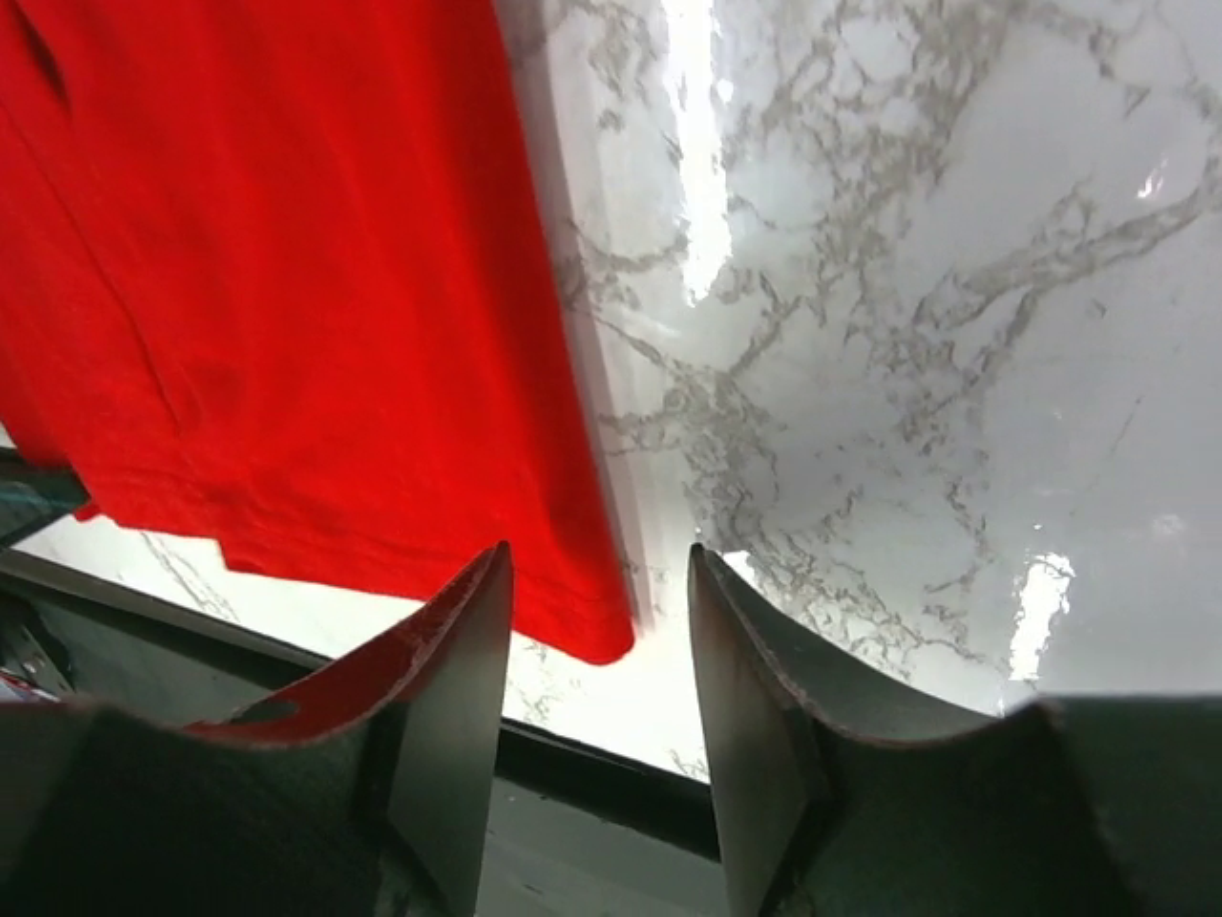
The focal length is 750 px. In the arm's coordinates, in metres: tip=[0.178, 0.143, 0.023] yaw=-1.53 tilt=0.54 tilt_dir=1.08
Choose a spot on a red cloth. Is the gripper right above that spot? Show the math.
Red cloth: at (281, 310)
Where the gripper would land: (629, 522)
Gap right in the picture ≈ -0.082 m
Gap up in the picture ≈ 0.036 m
Picture right, in the arm's axes = (cos(yaw), sin(yaw)) = (cos(-1.53), sin(-1.53)) = (0.041, -0.999)
Picture up, in the arm's axes = (-sin(yaw), cos(yaw)) = (0.999, 0.041)
Move = gap right × picture right + gap up × picture up = -0.082 × (0.041, -0.999) + 0.036 × (0.999, 0.041) = (0.033, 0.083) m
New position = tip + move = (0.178, 0.143) + (0.033, 0.083) = (0.211, 0.226) m
Length of the move = √(0.033² + 0.083²) = 0.089 m
Lined up (within 0.02 m)? 0.089 ≥ 0.02, so no
